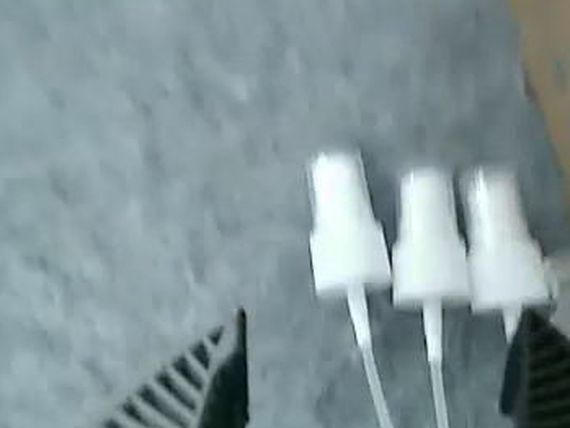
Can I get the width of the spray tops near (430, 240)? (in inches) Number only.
0.7
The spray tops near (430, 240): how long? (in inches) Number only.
1.5
